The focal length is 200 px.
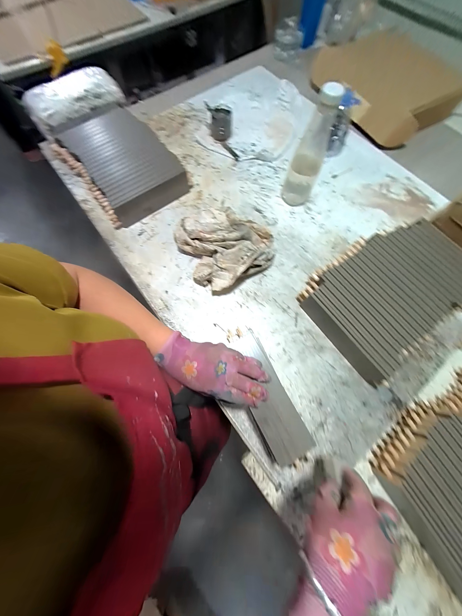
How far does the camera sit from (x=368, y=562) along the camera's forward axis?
0.190 m

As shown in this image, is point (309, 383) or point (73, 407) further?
point (309, 383)

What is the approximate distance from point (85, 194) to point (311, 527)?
831 millimetres

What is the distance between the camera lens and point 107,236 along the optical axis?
0.522m

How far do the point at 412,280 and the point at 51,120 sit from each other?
1028 millimetres

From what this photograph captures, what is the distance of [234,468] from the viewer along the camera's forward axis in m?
1.178

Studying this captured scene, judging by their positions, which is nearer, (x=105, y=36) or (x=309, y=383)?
(x=309, y=383)

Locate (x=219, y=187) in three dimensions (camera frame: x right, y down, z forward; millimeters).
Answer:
(-36, -357, 588)

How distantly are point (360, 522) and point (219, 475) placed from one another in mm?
1264

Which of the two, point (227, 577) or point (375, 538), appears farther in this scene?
point (227, 577)

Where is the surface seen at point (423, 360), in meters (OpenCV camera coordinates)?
(0.416, 0.113, 0.429)

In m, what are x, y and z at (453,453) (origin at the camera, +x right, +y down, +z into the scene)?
(0.382, 0.250, 0.340)

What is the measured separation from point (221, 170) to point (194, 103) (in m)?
0.378

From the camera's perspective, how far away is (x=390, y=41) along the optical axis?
1.956 feet

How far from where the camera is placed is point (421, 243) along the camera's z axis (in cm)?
44.8

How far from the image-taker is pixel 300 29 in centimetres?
68.4

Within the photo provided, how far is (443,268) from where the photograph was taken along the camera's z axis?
0.435 meters

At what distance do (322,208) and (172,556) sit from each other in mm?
1719

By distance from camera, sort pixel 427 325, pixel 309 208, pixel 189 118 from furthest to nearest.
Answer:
pixel 189 118
pixel 309 208
pixel 427 325

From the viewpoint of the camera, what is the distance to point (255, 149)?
2.067 feet

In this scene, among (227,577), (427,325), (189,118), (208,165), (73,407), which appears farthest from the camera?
(227,577)

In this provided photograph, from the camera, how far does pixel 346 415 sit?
15.47 inches

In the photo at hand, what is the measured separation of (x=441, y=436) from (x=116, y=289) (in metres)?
0.610
